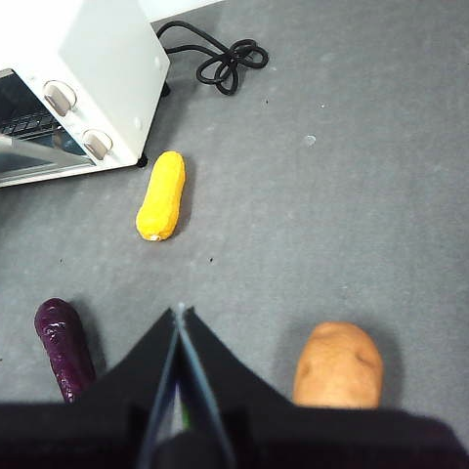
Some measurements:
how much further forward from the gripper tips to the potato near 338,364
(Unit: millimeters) Approximately 136 mm.
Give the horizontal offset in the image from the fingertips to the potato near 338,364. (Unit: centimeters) Right 10.8 cm.
